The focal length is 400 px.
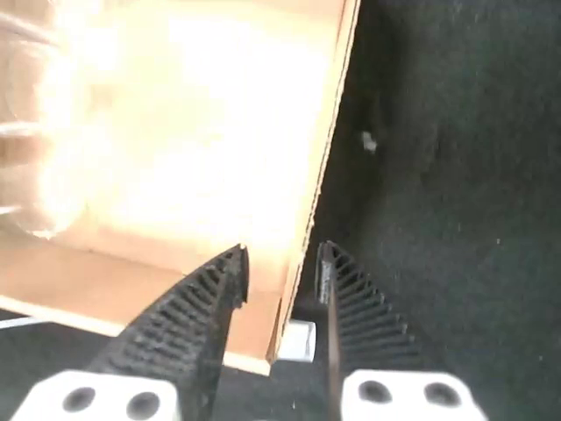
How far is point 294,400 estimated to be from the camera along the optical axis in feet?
0.694

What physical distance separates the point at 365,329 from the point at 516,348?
14.0cm

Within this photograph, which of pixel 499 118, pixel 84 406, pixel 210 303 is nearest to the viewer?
pixel 84 406

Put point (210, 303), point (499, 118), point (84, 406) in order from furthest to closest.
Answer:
1. point (499, 118)
2. point (210, 303)
3. point (84, 406)

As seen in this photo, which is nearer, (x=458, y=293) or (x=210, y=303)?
(x=210, y=303)

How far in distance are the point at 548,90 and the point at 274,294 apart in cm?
14.9

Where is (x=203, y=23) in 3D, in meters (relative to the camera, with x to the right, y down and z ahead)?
(-0.031, -0.081, 0.175)

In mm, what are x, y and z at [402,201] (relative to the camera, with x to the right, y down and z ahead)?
(59, -3, 183)

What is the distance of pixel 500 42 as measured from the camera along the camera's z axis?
0.544ft

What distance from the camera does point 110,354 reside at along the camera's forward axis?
0.086 meters

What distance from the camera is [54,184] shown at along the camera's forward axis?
0.201 m

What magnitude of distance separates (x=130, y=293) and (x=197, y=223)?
4.4cm

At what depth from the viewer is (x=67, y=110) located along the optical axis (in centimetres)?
19.2

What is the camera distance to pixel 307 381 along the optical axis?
0.683ft

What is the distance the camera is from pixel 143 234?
0.201 metres

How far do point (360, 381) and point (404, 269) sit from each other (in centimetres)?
12.0

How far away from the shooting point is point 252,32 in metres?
0.173

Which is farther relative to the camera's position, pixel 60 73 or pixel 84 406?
pixel 60 73

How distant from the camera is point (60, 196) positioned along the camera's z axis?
0.202m

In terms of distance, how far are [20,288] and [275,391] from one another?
0.435 ft

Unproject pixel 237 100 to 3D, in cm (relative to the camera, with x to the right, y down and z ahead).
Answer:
(-1.7, -4.8, 18.0)

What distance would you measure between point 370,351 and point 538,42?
153 millimetres

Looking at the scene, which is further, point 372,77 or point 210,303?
point 372,77
